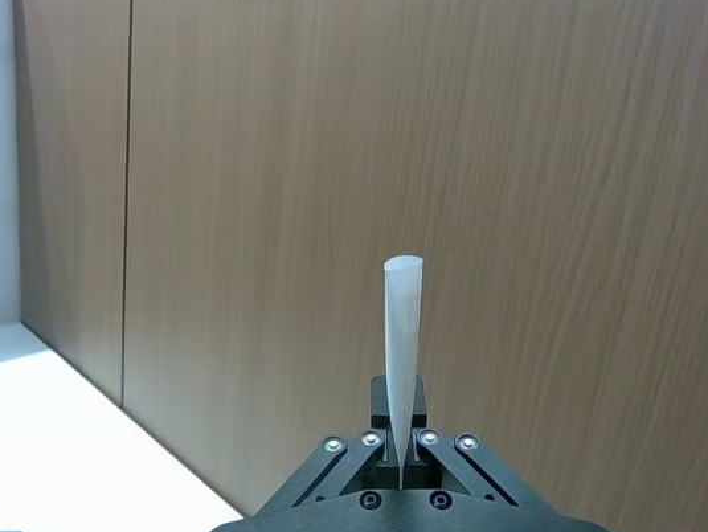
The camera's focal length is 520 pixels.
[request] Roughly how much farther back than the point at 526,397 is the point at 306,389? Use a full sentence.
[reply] Subtracting the depth of the point at 526,397 from that of the point at 306,389 gives 13.1 centimetres.
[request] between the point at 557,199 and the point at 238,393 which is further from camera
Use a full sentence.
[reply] As for the point at 557,199 and the point at 238,393, the farther away is the point at 238,393.
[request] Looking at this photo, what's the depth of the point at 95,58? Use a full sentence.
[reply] The point at 95,58 is at a depth of 63.2 centimetres.
